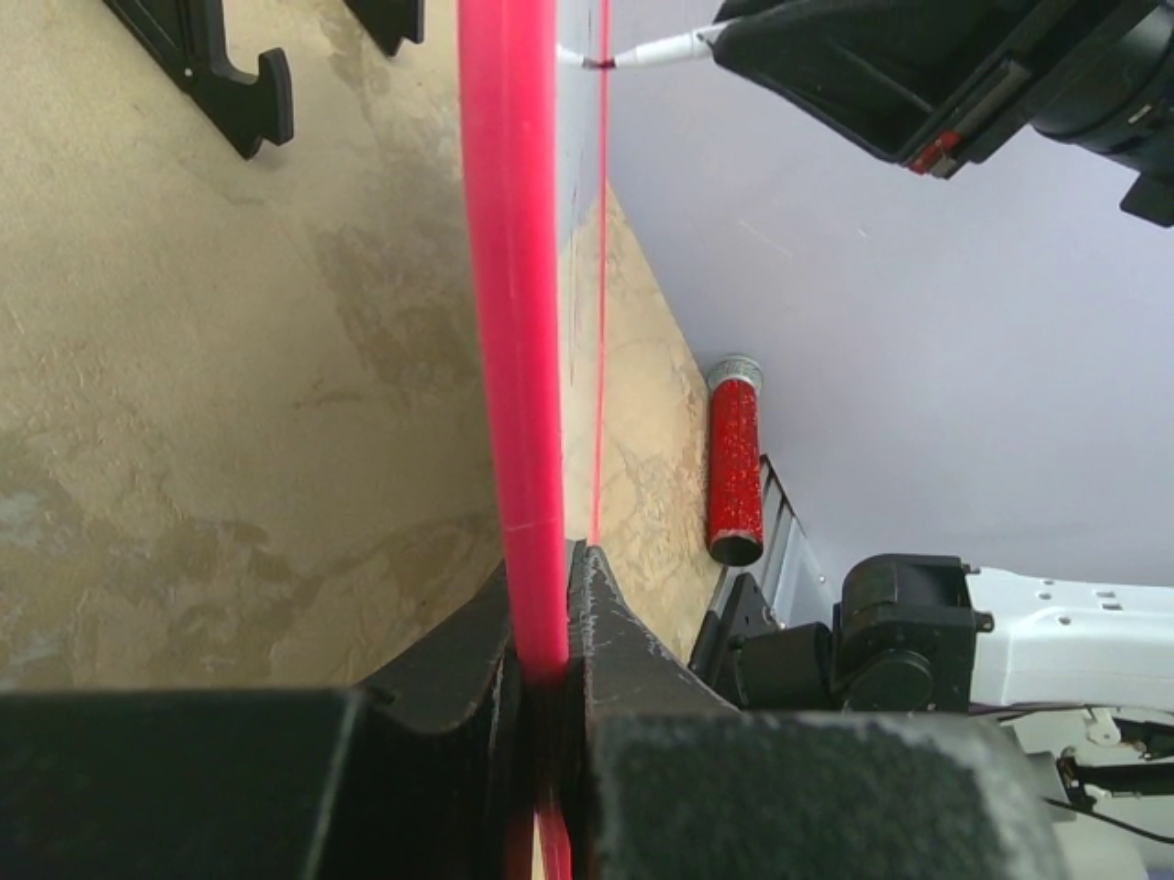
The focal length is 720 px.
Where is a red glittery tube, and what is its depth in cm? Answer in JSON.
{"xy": [736, 380], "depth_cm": 64.6}
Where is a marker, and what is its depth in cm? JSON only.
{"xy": [694, 44], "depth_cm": 25.1}
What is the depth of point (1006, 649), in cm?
37.0
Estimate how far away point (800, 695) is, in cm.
42.0
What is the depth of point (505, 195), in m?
0.062
